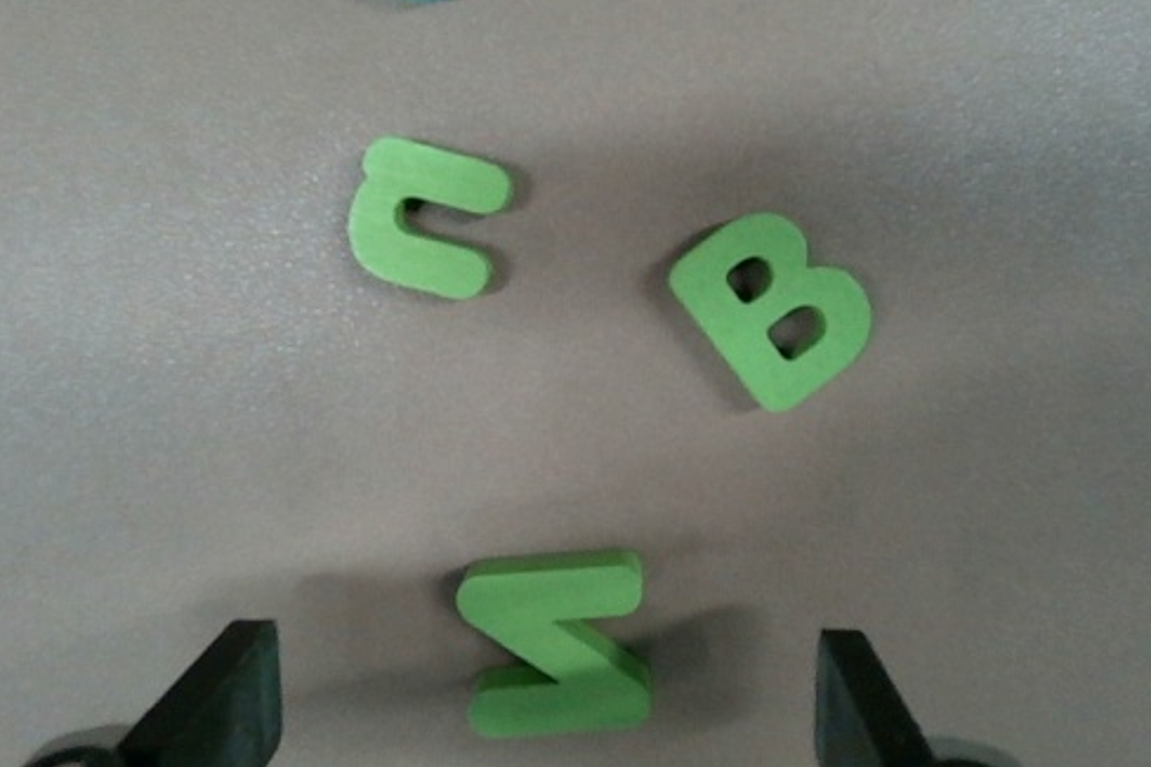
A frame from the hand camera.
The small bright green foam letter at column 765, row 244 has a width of 2 cm.
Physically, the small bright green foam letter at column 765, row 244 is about 3 cm in length.
